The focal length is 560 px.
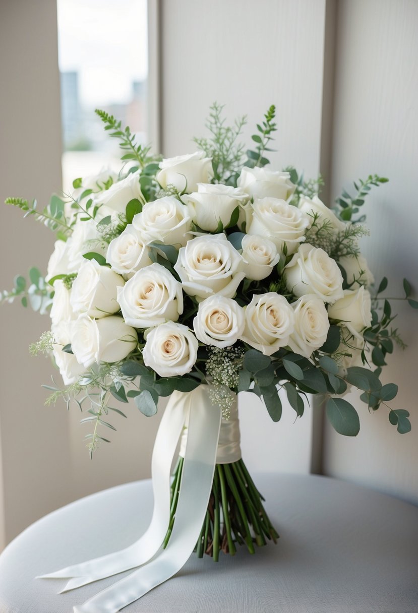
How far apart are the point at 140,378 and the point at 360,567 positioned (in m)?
0.49

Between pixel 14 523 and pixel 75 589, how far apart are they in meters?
0.53

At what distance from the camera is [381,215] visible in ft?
3.69

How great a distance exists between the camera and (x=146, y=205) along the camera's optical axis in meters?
0.80

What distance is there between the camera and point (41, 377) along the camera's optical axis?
132cm

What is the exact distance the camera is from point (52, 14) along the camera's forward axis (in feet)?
4.09

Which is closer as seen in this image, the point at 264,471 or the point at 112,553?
the point at 112,553

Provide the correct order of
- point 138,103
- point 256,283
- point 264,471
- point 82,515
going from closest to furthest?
point 256,283 < point 82,515 < point 264,471 < point 138,103

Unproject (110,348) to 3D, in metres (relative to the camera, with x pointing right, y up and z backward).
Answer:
(-0.14, -0.06, -0.78)

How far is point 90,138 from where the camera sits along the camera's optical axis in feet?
13.6

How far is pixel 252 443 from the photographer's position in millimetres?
1405

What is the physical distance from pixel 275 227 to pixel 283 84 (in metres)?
0.57

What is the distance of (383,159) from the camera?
1110mm

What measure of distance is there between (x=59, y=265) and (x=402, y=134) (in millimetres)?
690

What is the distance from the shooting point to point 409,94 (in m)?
1.05

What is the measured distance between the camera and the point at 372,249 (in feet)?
3.77

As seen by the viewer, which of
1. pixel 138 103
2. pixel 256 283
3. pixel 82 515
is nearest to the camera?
pixel 256 283

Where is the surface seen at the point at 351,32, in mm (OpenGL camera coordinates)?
(292, 561, -1139)

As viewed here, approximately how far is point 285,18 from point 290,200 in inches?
20.7

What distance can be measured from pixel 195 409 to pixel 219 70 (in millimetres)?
842

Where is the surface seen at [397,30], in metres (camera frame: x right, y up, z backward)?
(0.36, 0.53, -1.06)

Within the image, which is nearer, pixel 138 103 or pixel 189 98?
pixel 189 98
